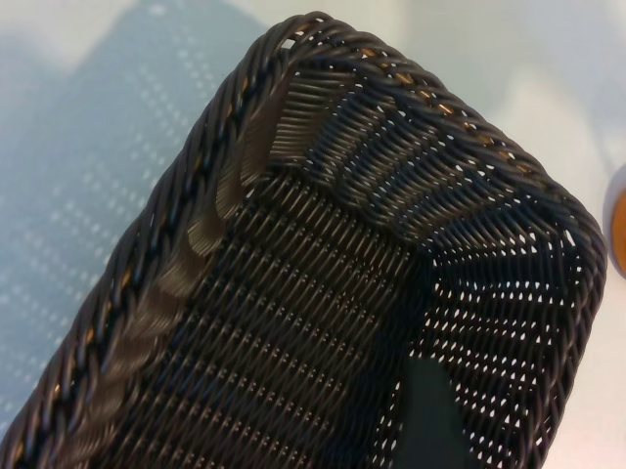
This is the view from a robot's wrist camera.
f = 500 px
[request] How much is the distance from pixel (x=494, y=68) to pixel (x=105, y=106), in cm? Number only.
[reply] 20.0
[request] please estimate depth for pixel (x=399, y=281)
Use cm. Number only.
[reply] 24.2
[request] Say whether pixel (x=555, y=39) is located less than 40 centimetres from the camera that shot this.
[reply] Yes.
